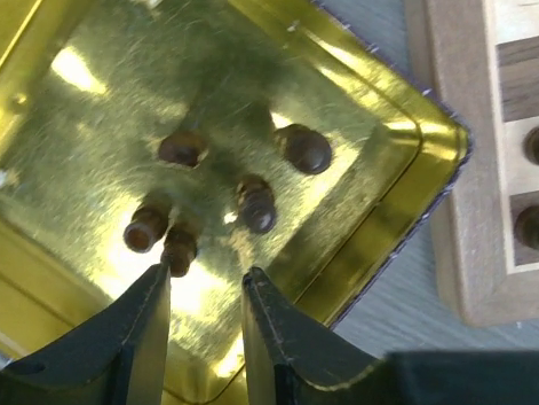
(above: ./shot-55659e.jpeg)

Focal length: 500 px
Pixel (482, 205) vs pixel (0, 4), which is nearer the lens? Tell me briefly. Pretty sure it's pixel (0, 4).
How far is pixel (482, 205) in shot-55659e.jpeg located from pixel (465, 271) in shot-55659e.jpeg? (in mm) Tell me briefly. Roughly 28 mm.
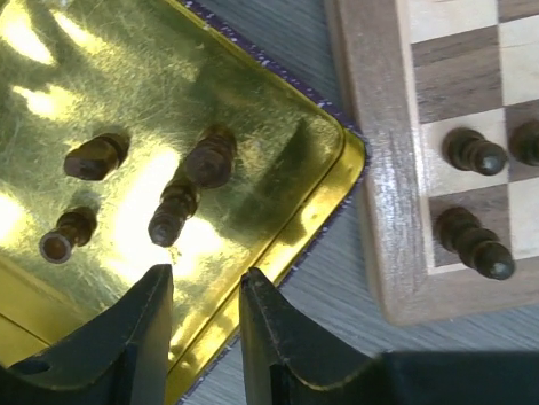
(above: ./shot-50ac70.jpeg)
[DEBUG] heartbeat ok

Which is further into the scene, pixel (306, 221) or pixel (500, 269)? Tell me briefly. Pixel (306, 221), by depth.
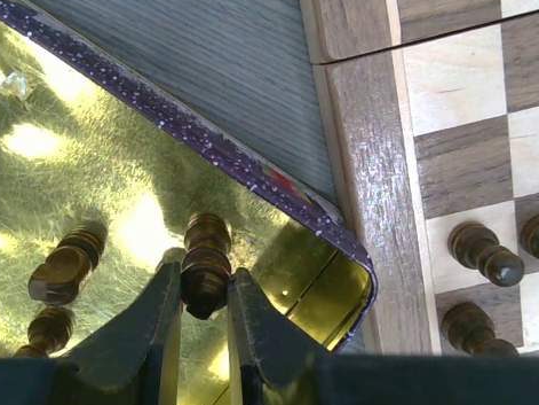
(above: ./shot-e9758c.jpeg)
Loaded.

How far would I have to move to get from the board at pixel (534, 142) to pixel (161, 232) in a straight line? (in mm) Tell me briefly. That's roughly 134 mm.
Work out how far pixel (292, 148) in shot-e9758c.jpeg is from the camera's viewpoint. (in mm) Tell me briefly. About 192 mm from the camera.
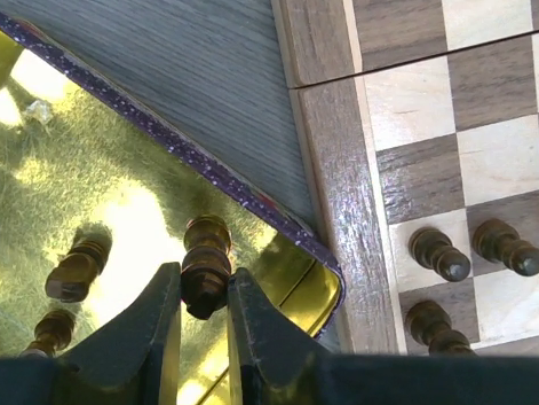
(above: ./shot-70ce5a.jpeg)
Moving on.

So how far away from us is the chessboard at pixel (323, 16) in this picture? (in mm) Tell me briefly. Roughly 180 mm from the viewpoint.
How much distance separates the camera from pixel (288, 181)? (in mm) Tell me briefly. Maybe 217 mm.
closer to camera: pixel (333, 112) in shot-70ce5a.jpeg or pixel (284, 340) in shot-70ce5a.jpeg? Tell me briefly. Pixel (284, 340) in shot-70ce5a.jpeg is closer.
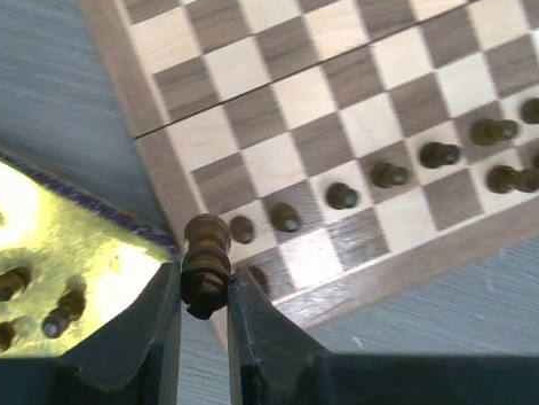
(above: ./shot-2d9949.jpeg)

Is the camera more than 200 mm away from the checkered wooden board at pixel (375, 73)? yes
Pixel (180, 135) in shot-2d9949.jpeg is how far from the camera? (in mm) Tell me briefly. It's about 280 mm away.
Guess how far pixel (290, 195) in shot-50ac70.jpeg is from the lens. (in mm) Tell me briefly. It's 220 mm away.
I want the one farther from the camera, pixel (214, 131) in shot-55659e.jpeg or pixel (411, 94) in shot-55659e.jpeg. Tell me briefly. The more distant is pixel (214, 131) in shot-55659e.jpeg.
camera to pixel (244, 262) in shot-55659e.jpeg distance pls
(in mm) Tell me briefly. Maybe 226 mm.
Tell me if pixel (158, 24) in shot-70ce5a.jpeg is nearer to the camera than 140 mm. no
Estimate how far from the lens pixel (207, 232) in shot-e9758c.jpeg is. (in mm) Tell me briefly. The depth is 171 mm.
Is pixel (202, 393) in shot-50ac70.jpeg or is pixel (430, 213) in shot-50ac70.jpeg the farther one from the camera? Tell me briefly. Probably pixel (202, 393) in shot-50ac70.jpeg.
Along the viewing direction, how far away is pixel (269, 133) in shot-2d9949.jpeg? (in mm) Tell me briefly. Approximately 288 mm.
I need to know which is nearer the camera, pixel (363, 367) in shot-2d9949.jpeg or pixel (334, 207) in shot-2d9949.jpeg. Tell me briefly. Pixel (363, 367) in shot-2d9949.jpeg is closer.
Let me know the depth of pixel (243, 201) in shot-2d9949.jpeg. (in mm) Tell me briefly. The depth is 288 mm.
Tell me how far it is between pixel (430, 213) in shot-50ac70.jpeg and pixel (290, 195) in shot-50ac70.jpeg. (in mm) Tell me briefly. Roughly 57 mm in a straight line.
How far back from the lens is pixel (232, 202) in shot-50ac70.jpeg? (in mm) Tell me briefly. Pixel (232, 202) in shot-50ac70.jpeg sits about 219 mm away.
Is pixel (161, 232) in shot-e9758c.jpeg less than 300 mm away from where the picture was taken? yes
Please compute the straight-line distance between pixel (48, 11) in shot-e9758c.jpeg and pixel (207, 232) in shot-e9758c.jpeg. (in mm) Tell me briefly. Close to 97 mm.
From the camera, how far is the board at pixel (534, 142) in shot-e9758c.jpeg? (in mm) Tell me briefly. It's 174 mm away.
